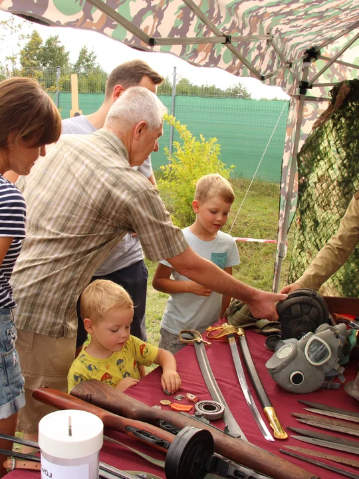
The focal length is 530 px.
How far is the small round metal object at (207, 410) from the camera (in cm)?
187.5
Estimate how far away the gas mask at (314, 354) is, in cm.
219.7
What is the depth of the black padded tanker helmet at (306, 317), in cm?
256.2
